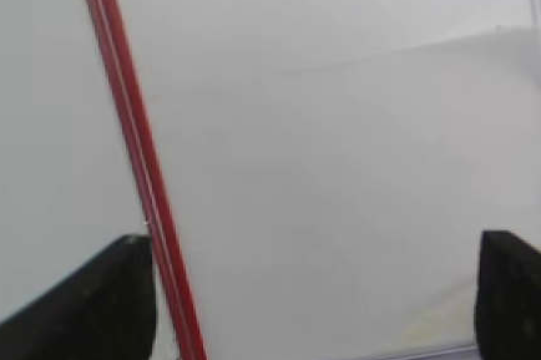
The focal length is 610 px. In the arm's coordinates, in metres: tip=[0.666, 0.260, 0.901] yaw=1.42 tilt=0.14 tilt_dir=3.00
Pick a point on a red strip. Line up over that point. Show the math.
Red strip: at (130, 140)
Spot straight below the gripper: (313, 135)
Offset right in the picture ~ -0.072 m
Offset up in the picture ~ -0.002 m
Picture right, in the arm's axes = (cos(yaw), sin(yaw)) = (cos(1.42), sin(1.42)) = (0.150, 0.989)
Picture up, in the arm's axes = (-sin(yaw), cos(yaw)) = (-0.989, 0.150)
Move = offset right * picture right + offset up * picture up = -0.072 * (0.150, 0.989) + (-0.002) * (-0.989, 0.150) = (-0.009, -0.072) m
Goal = tip + move = (0.666, 0.260) + (-0.009, -0.072) = (0.657, 0.188) m
Distance to move = sqrt((-0.009)**2 + (-0.072)**2) = 0.073 m
Already lined up (within 0.02 m)? 0.073 >= 0.02, so no
